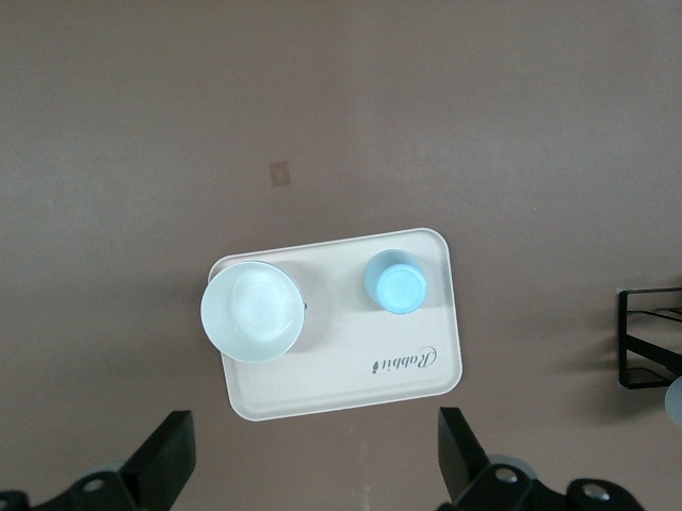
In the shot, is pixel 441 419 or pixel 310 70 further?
pixel 310 70

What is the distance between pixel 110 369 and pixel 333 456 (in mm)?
317

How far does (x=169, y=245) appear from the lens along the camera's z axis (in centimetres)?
52.5

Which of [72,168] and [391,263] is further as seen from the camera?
[72,168]

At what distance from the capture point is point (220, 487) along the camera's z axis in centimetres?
55.7

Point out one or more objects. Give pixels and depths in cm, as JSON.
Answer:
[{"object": "tray", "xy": [343, 375], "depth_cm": 54.3}]

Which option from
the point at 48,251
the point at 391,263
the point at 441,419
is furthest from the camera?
the point at 48,251

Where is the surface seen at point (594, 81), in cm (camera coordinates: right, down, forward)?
(31.2, -22.4, 51.1)

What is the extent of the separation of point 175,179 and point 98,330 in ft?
0.730

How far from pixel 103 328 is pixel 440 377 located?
446 mm

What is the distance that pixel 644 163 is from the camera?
1.714ft

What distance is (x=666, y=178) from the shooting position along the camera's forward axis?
52.5cm

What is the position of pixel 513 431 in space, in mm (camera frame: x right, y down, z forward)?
(228, 232, 555)

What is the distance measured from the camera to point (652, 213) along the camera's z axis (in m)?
0.529

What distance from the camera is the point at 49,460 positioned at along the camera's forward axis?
0.551 metres

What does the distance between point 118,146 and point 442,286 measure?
446 millimetres

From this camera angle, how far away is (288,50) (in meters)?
0.504

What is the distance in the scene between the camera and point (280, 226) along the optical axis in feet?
1.721
